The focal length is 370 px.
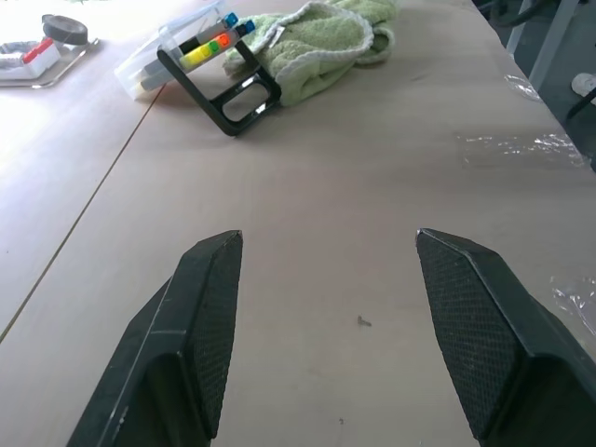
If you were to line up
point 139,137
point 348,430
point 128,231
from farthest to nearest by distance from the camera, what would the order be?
point 139,137 > point 128,231 > point 348,430

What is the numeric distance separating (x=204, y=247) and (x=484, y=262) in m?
0.059

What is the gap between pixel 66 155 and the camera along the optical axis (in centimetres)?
32.5

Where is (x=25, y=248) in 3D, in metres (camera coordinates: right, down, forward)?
(-0.189, 0.016, 0.254)

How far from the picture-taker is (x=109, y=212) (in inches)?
10.76

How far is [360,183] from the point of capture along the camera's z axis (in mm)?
277

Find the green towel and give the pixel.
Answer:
[321, 41]

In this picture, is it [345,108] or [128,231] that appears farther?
[345,108]

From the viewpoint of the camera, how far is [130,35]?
503 mm

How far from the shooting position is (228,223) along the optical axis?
25.8 centimetres

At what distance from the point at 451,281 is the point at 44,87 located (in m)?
0.497

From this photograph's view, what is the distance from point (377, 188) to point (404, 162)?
0.039 meters

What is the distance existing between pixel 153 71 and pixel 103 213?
15.4 cm

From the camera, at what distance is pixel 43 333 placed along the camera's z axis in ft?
0.684

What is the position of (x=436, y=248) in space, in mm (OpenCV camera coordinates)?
(35, 6, 91)

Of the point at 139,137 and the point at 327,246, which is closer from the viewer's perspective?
the point at 327,246

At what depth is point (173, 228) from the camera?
258 mm

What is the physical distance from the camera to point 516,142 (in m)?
0.298
